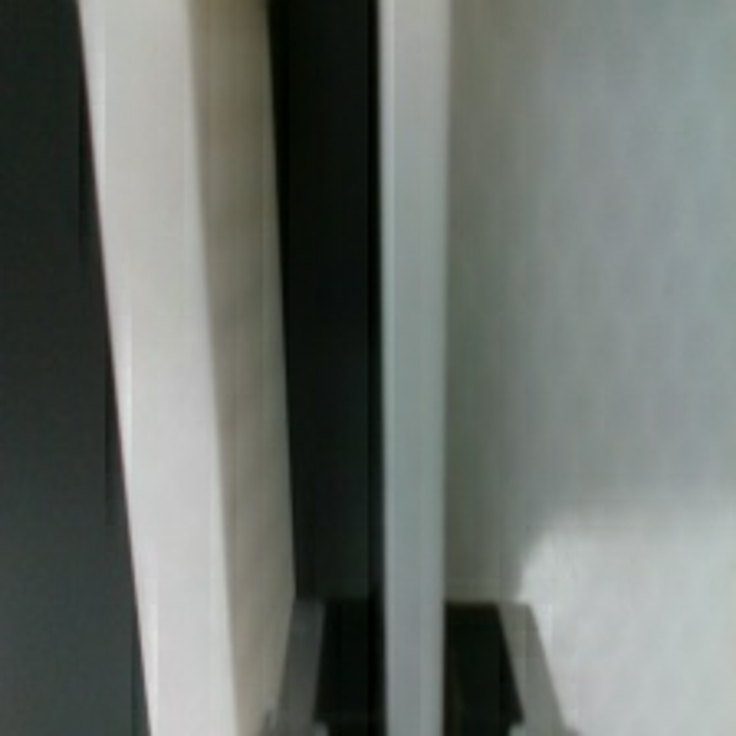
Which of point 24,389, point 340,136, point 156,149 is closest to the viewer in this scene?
point 156,149

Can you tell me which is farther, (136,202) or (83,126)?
(83,126)

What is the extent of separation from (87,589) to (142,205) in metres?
0.088

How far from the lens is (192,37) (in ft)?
0.275

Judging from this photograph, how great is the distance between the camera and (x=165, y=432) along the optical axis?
95mm

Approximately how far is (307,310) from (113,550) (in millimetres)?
72

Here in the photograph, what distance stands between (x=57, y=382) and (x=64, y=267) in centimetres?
1.9

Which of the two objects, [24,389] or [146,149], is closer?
[146,149]

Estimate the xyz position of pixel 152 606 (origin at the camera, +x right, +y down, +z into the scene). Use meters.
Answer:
(-0.043, 0.027, 0.102)

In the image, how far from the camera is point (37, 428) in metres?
0.142

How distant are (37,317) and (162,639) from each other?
67 millimetres

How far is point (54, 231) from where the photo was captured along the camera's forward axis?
5.11 inches

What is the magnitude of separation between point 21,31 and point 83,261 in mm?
33

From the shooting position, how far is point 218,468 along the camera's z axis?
0.095 metres

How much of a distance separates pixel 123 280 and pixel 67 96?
49 millimetres

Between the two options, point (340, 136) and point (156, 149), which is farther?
point (340, 136)

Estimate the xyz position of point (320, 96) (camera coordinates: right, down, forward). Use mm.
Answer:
(-11, -31, 109)

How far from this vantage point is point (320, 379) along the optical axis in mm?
116

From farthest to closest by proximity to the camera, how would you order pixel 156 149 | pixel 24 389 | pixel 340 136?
pixel 24 389 > pixel 340 136 > pixel 156 149

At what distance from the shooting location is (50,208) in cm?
12.9

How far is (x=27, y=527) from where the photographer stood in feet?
0.489

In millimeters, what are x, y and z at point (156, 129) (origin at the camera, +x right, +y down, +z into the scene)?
(-36, -22, 86)

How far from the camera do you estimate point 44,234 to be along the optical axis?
5.15 inches
